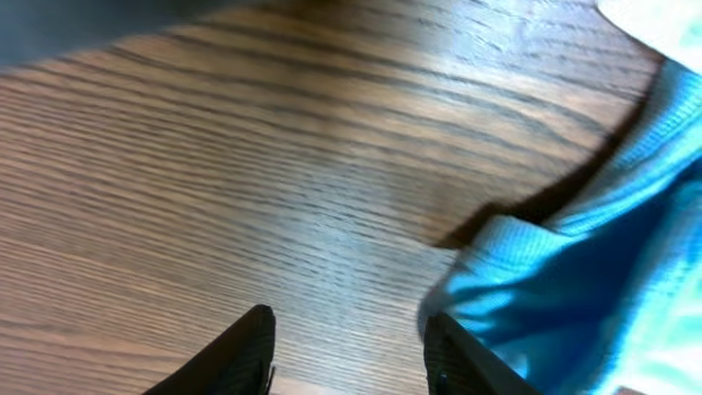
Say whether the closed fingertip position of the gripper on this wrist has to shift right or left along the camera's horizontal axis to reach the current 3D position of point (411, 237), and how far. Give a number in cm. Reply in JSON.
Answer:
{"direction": "right", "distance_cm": 2.4}

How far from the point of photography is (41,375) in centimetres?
20.0

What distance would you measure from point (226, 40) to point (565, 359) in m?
0.169

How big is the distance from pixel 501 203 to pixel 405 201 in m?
0.034

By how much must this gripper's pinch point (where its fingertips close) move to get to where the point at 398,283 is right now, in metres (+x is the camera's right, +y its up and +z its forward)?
(0.020, -0.001, 0.052)

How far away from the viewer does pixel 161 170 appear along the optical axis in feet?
0.441

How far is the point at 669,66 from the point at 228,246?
0.161 metres

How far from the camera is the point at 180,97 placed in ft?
0.397

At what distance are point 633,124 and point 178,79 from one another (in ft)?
0.486

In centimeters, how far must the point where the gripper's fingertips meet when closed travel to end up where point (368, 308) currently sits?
6.1

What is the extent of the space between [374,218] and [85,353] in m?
0.176

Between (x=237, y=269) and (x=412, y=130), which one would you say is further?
(x=237, y=269)

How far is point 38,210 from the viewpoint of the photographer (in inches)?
5.84

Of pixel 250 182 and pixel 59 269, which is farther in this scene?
pixel 59 269

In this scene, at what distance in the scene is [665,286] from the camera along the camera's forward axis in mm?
117

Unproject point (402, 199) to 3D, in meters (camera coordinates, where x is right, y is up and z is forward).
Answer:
(0.018, 0.000, 0.130)

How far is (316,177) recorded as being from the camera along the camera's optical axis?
0.130 metres

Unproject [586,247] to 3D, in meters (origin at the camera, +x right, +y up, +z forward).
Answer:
(0.082, -0.017, 0.124)

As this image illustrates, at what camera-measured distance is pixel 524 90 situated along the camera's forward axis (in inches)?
4.32

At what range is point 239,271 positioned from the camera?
15.2cm

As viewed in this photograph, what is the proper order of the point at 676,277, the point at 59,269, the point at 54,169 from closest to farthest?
the point at 676,277 → the point at 54,169 → the point at 59,269

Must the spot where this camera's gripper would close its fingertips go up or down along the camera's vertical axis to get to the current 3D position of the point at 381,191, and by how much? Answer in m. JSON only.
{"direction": "up", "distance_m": 0.036}

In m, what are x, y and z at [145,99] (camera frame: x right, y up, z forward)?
(-0.072, 0.034, 0.122)

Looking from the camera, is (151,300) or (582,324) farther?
(151,300)

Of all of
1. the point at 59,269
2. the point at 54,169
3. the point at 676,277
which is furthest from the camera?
the point at 59,269

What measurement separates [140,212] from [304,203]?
69mm

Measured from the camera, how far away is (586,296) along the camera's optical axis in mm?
131
